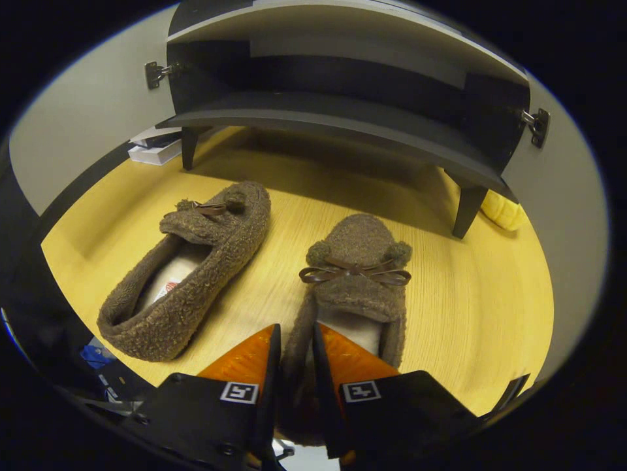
1. How much distance lies between the spot at [289, 247] and the spot at [140, 269], point to point?
[A] 405 millimeters [B] 251 millimeters [C] 155 millimeters
C
2. how far is it the spot at [417, 337] to the spot at [157, 188]
[A] 261 millimeters [B] 810 millimeters [C] 459 millimeters [D] 1428 millimeters
C
3. In this picture, how far from the camera is the spot at [157, 188]?
[A] 579 millimeters [B] 411 millimeters [C] 292 millimeters [D] 207 millimeters
C
4. The spot at [275, 179] is how far from the camera?
[A] 83 millimeters [B] 161 millimeters [C] 311 millimeters
C
